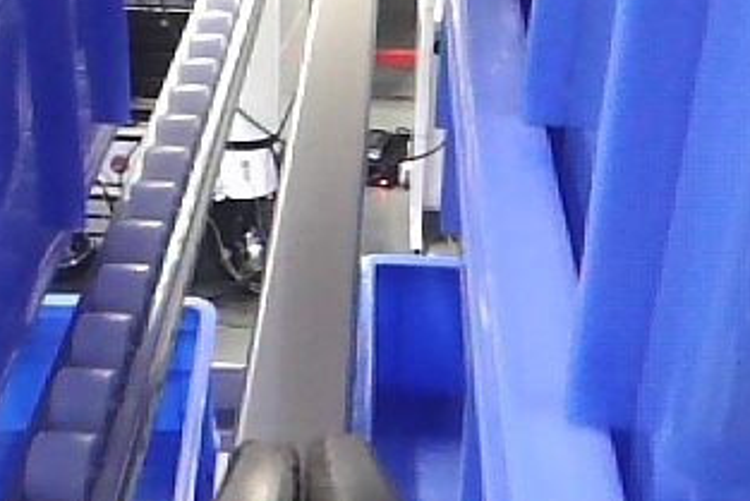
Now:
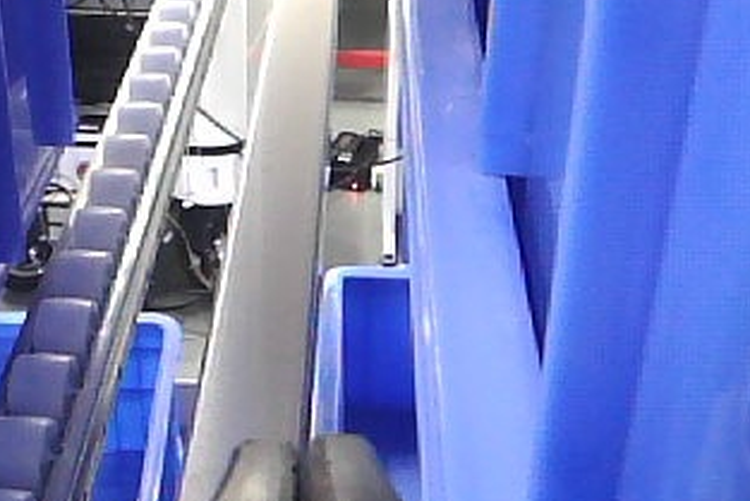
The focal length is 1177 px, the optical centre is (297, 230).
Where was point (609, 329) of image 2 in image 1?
[639, 223]
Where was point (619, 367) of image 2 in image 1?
[646, 256]
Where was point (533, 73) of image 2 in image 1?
[572, 34]
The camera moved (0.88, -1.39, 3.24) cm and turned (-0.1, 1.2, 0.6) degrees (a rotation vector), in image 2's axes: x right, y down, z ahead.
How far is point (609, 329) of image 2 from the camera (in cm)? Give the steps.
In image 1: (639, 223)
Lens distortion: small
Corrected for the turn = (639, 223) rotated by (0.1, -1.2, -0.6) degrees = (612, 218)
Disparity in y = 218 - 329 = -111 px
Pixels from centre = 218 - 230 = -12 px
Depth = (focal length * move down - pixels from centre * move ahead) / disparity = (1177 * (-1.39) - (-12) * 3.24) / (-111) = (-1636.03 - (-38.88)) / (-111) = -1597.15 / (-111) = 14.4 cm
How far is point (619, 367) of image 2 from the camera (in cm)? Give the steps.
In image 1: (646, 256)
Lens distortion: small
Corrected for the turn = (646, 256) rotated by (0.1, -1.2, -0.6) degrees = (620, 250)
Disparity in y = 250 - 367 = -117 px
Pixels from centre = 250 - 230 = 20 px
Depth = (focal length * move down - pixels from centre * move ahead) / disparity = (1177 * (-1.39) - 20 * 3.24) / (-117) = (-1636.03 - 64.8) / (-117) = -1700.83 / (-117) = 14.5 cm
